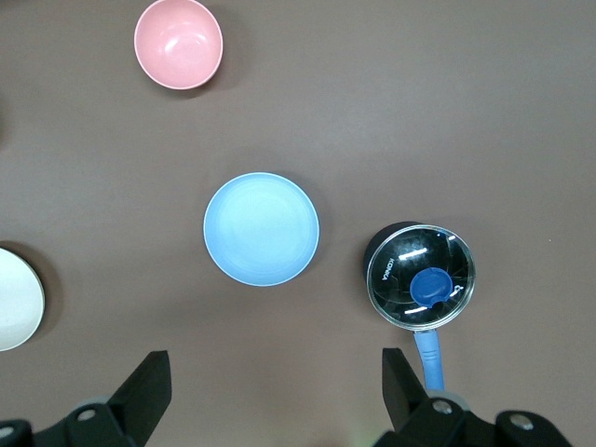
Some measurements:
i need the depth for the spot at pixel 498,346
Tell me briefly.
It's about 66.6 centimeters away.
Tell me the distance from the viewpoint to the blue plate at 260,228. Tell me briefly.
That's 64.0 centimeters.
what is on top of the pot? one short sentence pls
A clear lid with a blue knob is on top of the pot.
Compute the depth of the spot at pixel 303,134 in camera coordinates. Tell me briefly.
Estimated at 61.7 centimeters.
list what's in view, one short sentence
There's a pink bowl, a blue plate, a white round dish, a lidded pot with a blue handle, and black gripper fingers.
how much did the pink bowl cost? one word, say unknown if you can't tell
Unknown
